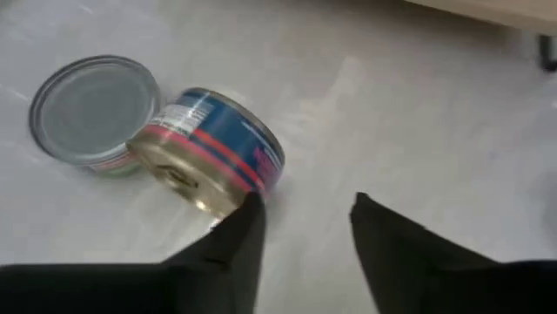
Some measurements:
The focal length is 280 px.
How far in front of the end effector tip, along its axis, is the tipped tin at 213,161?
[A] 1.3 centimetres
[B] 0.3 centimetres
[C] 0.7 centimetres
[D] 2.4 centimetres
D

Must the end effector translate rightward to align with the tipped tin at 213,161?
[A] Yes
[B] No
B

